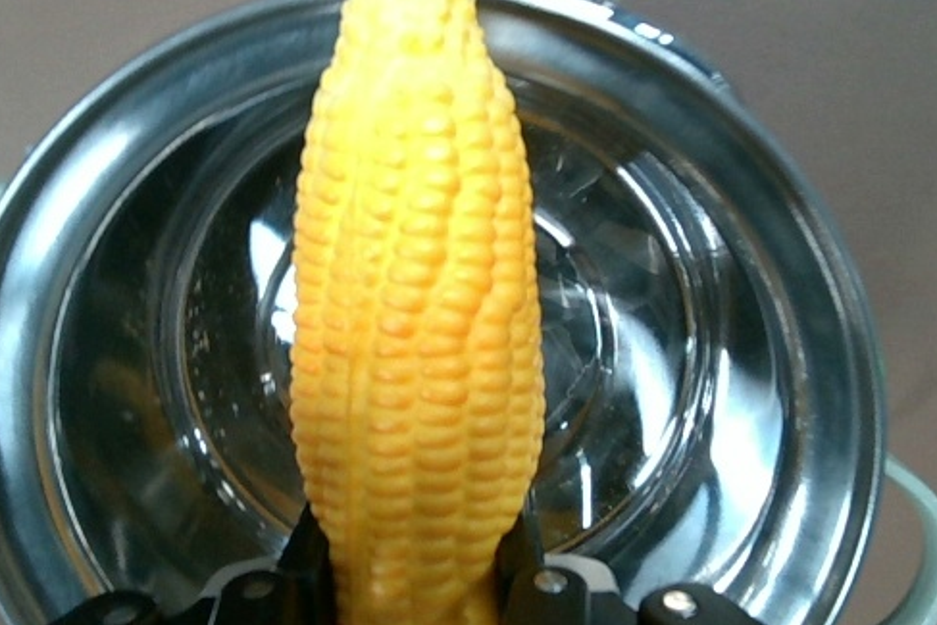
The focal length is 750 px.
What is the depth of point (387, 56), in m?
0.128
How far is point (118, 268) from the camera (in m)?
0.189
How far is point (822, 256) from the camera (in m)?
0.172
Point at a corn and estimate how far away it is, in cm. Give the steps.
Position in the image: (414, 331)
Edges: (297, 299), (537, 299)
Span in pixels = 537 - 297 = 240 px
Actual span ~ 4.5 cm
Depth = focal length * actual span / span in pixels = 750 * 4.5 / 240 = 14.1 cm
